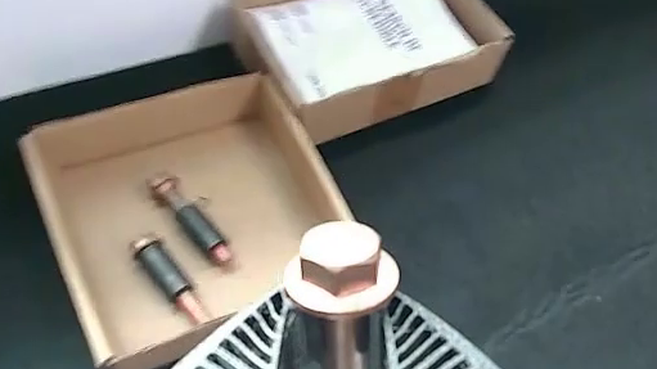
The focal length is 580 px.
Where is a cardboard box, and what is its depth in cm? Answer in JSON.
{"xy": [268, 214], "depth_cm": 39.2}
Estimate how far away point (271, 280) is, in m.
0.369
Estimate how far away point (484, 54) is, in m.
0.471
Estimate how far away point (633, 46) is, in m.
0.590
